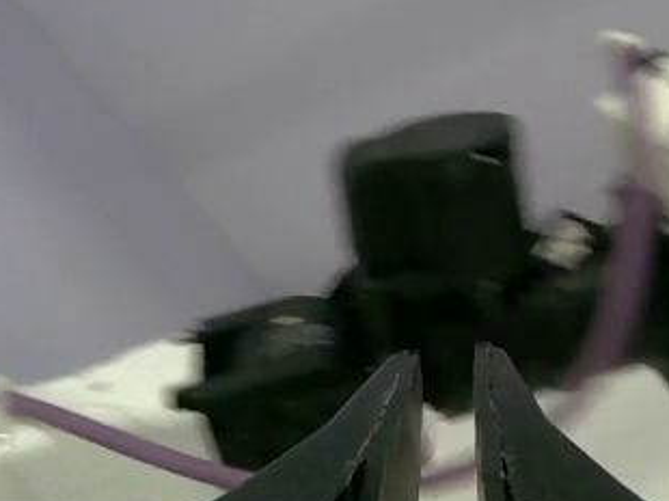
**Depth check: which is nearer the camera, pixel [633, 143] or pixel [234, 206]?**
Pixel [633, 143] sits closer.

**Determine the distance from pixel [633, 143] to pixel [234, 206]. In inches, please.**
About 32.2 inches, straight-line.

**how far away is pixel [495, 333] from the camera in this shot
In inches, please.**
It's roughly 12.3 inches from the lens.

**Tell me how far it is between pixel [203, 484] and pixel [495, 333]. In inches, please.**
Just about 4.6 inches.

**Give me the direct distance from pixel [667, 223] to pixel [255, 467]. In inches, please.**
It's about 7.0 inches.

